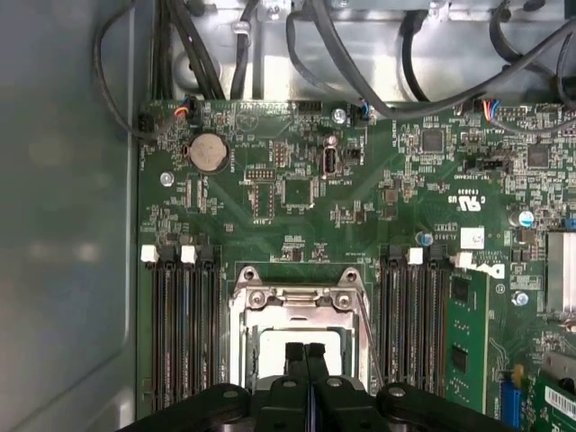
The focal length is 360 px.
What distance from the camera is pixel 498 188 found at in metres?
0.194

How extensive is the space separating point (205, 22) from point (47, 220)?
0.153 metres

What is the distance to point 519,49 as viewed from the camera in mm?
209

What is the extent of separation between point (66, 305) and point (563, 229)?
24.7 centimetres

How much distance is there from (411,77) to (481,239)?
0.320 feet

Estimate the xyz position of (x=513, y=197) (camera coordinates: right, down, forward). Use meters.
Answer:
(0.125, -0.012, 0.194)

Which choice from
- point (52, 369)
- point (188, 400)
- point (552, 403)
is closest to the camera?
point (188, 400)

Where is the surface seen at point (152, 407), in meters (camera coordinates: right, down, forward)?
(-0.074, 0.103, 0.195)

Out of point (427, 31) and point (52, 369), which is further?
point (427, 31)

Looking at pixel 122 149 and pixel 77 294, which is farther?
pixel 122 149

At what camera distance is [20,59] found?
114 mm

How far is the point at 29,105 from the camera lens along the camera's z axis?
0.388 ft

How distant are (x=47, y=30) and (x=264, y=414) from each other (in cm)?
14.7

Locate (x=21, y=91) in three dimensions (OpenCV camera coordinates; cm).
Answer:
(-8.6, -4.2, 11.4)

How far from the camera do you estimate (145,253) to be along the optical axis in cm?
18.0

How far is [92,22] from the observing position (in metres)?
0.154

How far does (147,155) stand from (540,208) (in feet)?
0.718

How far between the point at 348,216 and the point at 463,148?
73mm

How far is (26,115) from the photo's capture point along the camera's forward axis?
0.383ft

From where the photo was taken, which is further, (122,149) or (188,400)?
(122,149)

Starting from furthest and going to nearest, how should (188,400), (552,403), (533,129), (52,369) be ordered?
(533,129)
(552,403)
(52,369)
(188,400)

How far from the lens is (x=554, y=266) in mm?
187

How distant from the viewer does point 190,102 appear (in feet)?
0.593
